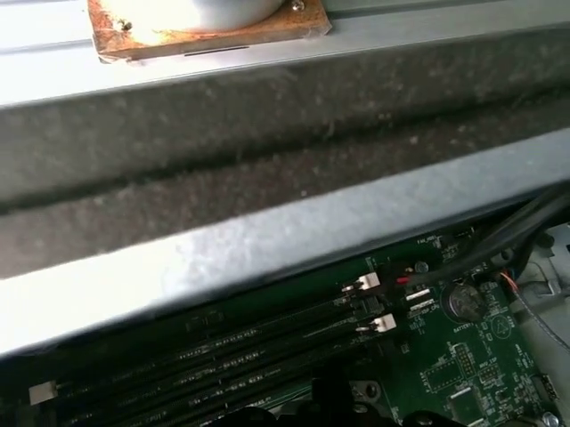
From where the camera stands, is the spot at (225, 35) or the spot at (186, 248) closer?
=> The spot at (186, 248).
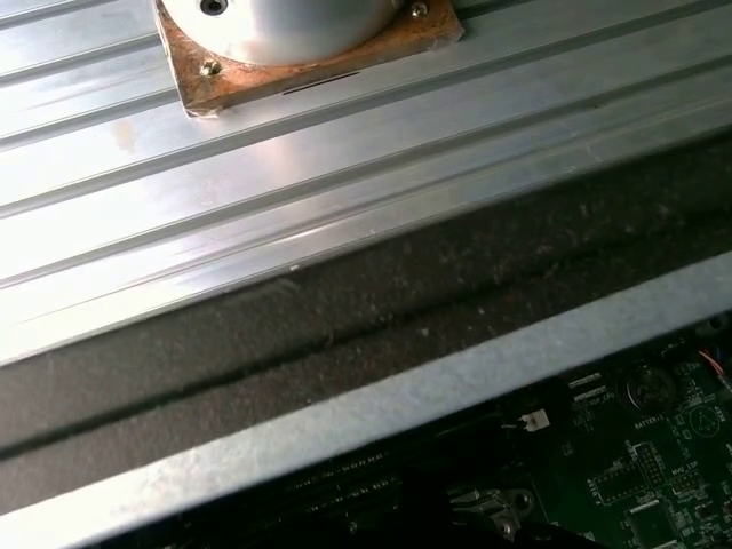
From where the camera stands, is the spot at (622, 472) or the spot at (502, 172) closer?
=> The spot at (622, 472).
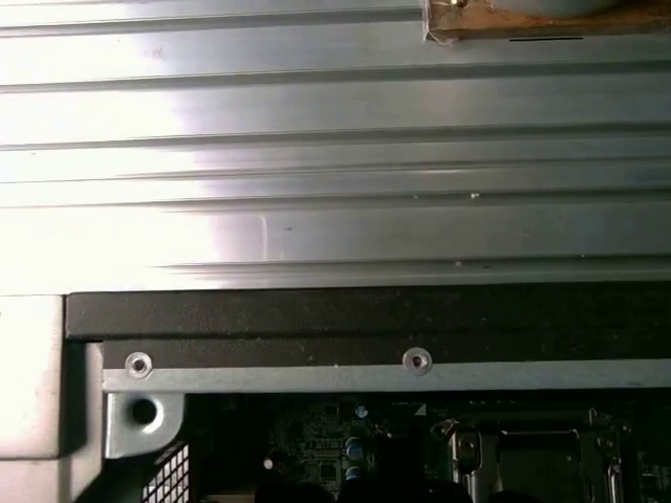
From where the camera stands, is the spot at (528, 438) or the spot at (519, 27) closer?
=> The spot at (528, 438).
